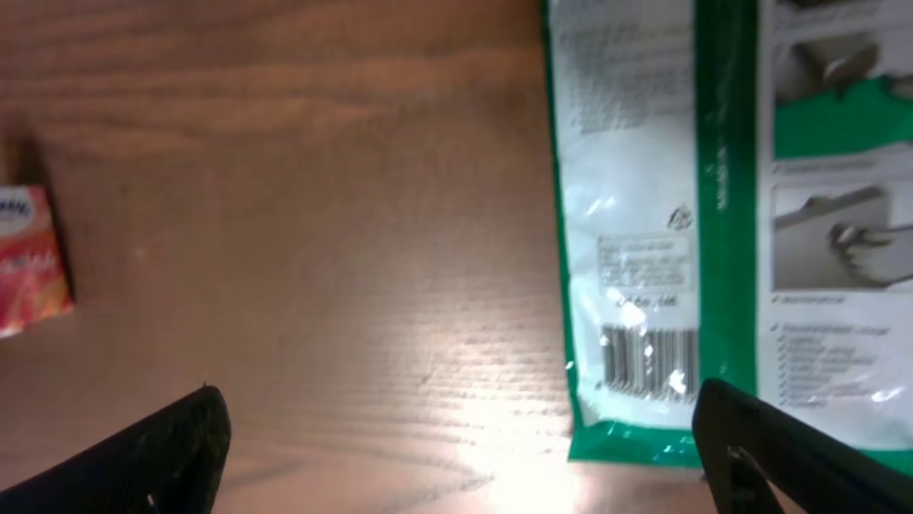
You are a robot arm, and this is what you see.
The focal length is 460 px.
Moving straight along its axis, the tool tip reaches the level of the pinched orange packet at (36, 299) after 14.6 centimeters.
Relative to the camera, the barcode sits at a depth of 18.8 centimeters.
The pinched orange packet lies to the gripper's left.
